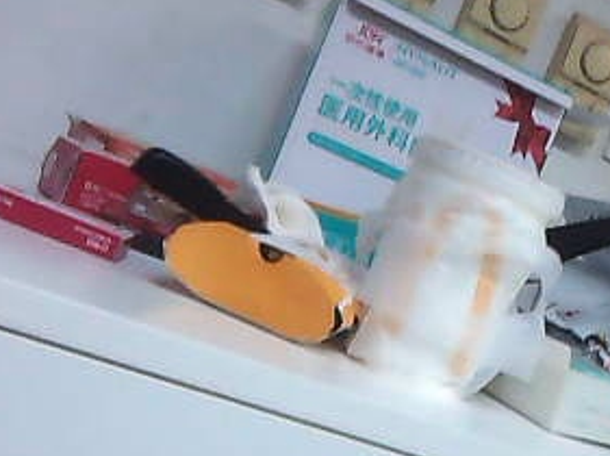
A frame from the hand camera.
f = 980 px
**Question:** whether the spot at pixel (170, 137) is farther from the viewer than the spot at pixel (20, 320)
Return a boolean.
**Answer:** true

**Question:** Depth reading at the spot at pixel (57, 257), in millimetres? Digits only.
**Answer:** 517

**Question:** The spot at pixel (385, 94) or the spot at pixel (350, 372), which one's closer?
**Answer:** spot at pixel (350, 372)

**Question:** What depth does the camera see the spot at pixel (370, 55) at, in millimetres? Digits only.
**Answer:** 1115

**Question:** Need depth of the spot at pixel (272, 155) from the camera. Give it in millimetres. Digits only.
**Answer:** 1148

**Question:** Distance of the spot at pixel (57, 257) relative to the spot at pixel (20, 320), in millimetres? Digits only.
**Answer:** 95

